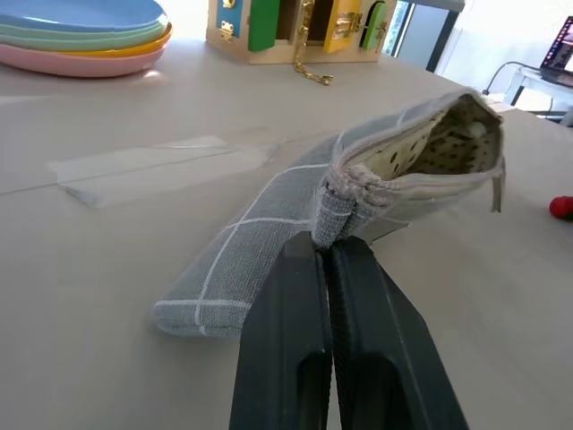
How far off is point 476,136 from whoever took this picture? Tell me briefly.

In camera coordinates, point 476,136 has a depth of 7.8 inches.

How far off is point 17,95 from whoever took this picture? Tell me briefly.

In camera coordinates, point 17,95 has a depth of 11.3 inches.

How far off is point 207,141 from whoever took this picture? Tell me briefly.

In camera coordinates, point 207,141 has a depth of 11.3 inches.

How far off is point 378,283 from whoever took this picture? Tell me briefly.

In camera coordinates, point 378,283 has a depth of 2.7 inches.

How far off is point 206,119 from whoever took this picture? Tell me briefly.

In camera coordinates, point 206,119 has a depth of 12.6 inches.

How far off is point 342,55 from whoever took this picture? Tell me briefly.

In camera coordinates, point 342,55 has a depth of 23.3 inches.

